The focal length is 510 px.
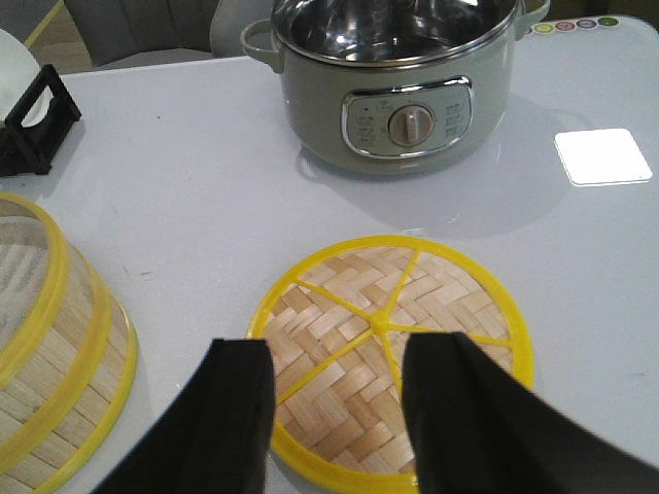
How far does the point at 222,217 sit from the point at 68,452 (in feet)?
0.84

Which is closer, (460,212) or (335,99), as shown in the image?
(335,99)

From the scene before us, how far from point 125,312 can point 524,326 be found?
33.7 cm

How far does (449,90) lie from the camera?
0.45m

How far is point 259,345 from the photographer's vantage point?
10.7 centimetres

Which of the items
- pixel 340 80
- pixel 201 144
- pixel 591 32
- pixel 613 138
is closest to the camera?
pixel 340 80

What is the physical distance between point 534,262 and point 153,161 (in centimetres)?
44.1

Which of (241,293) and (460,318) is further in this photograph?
(241,293)

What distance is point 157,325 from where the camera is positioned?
1.499 ft

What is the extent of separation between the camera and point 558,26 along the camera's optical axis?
0.71 metres

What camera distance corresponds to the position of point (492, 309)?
40.3 centimetres

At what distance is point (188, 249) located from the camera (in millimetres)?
513

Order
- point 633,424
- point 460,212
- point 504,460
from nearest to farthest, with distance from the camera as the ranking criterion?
point 504,460 → point 633,424 → point 460,212

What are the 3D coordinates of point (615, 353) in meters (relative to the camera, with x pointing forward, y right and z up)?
(0.391, 0.221, -0.090)

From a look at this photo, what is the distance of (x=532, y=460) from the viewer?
0.07 meters

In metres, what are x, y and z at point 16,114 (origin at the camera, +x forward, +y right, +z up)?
(0.573, -0.346, 0.135)

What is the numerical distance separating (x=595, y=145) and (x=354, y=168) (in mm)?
259

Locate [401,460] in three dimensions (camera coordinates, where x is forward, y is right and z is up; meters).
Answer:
(0.335, 0.049, -0.148)

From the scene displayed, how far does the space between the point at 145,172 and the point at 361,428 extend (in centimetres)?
40.7

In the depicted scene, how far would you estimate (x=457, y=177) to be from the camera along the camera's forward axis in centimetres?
53.7

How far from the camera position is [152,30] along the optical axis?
1.39 meters

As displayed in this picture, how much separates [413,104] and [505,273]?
17.0 centimetres

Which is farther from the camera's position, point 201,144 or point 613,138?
point 201,144
